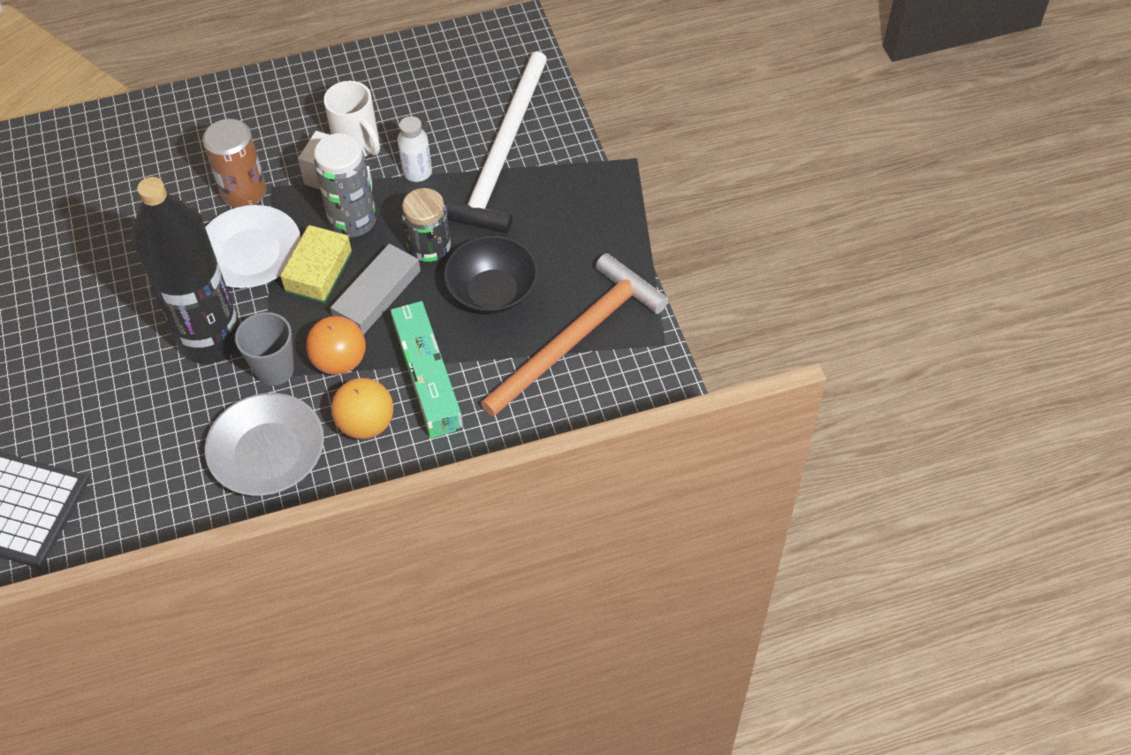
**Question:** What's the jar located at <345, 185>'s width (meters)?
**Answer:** 0.07

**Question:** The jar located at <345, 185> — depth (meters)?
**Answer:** 1.94

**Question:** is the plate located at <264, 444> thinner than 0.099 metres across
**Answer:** no

